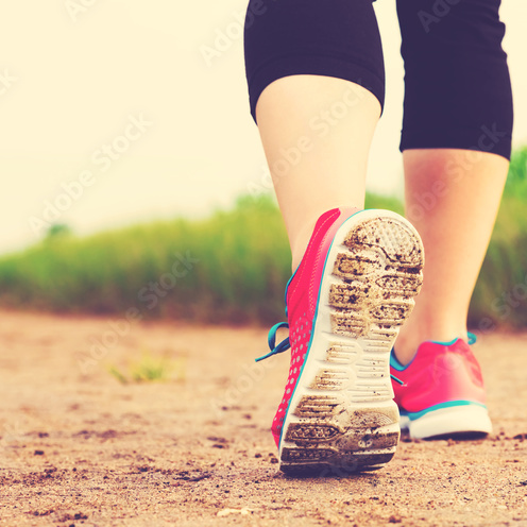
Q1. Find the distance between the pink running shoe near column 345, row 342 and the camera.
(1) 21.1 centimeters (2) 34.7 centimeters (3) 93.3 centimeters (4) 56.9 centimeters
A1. (3)

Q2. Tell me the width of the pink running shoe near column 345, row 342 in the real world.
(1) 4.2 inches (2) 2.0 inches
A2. (1)

